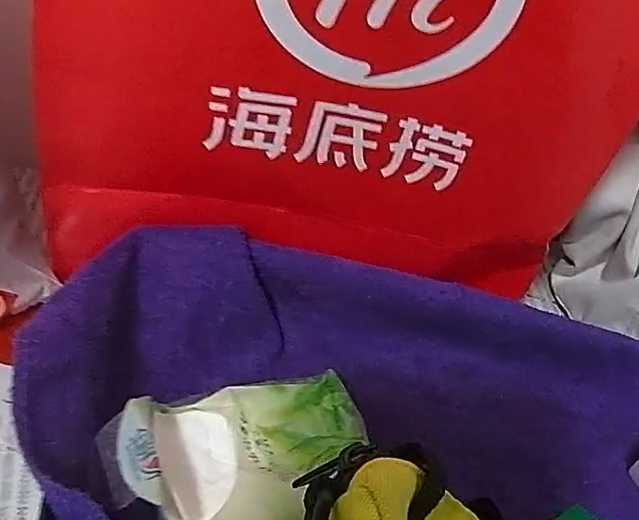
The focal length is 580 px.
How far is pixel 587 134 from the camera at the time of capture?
20.9 centimetres

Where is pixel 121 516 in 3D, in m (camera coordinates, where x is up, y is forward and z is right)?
(-0.071, 0.150, -0.059)

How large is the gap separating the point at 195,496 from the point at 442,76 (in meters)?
0.159

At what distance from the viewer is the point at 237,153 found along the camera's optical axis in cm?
21.4

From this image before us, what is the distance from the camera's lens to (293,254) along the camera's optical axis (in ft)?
0.781

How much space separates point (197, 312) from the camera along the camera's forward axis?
223mm

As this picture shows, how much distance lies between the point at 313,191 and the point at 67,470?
13.6cm

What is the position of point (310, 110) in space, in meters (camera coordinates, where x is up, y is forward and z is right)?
(0.054, 0.203, -0.004)

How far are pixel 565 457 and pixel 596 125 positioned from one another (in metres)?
0.149

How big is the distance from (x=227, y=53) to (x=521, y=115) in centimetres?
10.6

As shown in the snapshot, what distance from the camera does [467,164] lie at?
0.219 metres

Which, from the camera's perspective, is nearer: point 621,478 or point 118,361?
point 118,361

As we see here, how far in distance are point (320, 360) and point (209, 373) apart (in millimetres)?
49

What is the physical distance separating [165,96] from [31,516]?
0.497ft

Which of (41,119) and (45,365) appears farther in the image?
(41,119)

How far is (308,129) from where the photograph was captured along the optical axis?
20.9 centimetres

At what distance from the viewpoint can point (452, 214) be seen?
23.6cm

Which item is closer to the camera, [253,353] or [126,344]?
[126,344]

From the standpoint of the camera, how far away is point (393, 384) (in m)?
0.242

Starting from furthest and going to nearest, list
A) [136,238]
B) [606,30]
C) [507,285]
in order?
[507,285] → [136,238] → [606,30]

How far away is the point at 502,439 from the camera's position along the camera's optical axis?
0.237 metres

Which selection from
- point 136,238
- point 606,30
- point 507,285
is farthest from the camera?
point 507,285

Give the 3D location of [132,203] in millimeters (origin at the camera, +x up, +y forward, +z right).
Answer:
(26, 227, -75)
